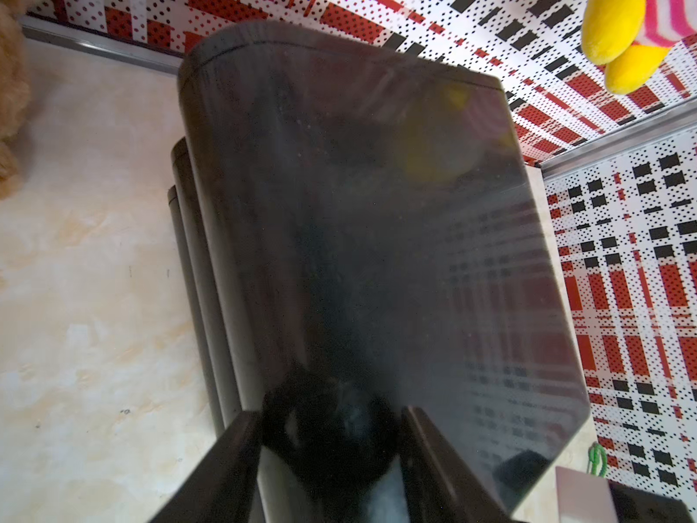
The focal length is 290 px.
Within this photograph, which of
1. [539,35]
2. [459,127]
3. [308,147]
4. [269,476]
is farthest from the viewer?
[539,35]

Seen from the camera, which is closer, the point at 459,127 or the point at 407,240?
the point at 407,240

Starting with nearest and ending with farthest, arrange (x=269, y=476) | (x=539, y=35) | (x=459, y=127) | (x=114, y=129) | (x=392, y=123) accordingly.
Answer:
(x=269, y=476) < (x=392, y=123) < (x=459, y=127) < (x=114, y=129) < (x=539, y=35)

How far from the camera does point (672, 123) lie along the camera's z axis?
0.517 metres

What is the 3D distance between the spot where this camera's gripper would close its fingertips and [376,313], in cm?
3.8

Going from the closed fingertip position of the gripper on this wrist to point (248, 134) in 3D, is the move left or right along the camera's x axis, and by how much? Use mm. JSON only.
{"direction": "left", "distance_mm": 28}

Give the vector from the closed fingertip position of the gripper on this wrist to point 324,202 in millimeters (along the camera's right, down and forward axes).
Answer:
(-2, -69, 10)

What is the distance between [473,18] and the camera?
0.313 meters

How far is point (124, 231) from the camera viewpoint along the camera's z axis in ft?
0.693

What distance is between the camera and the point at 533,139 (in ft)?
1.845

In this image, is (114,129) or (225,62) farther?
(114,129)

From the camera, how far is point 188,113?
0.104 meters

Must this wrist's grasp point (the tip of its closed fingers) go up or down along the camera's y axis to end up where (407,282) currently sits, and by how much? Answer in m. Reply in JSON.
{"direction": "up", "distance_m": 0.042}

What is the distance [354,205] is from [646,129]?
2.248ft

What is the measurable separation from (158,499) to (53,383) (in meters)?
0.103

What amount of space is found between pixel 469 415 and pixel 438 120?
0.422ft

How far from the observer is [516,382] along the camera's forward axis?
148 mm

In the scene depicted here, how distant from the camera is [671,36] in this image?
0.225m

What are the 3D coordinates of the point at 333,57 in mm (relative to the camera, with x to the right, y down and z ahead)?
(-7, -80, 122)

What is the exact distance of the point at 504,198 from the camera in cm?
17.7

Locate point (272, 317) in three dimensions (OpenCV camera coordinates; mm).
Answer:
(-23, 15, 85)

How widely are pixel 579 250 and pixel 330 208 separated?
72.1cm

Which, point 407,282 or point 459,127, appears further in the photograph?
point 459,127

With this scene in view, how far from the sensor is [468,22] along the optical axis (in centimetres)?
31.6

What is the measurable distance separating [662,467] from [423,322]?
2.492ft

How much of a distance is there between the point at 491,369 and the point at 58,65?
1.141 ft

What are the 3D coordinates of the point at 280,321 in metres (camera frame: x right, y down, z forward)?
(-0.020, 0.016, 0.085)
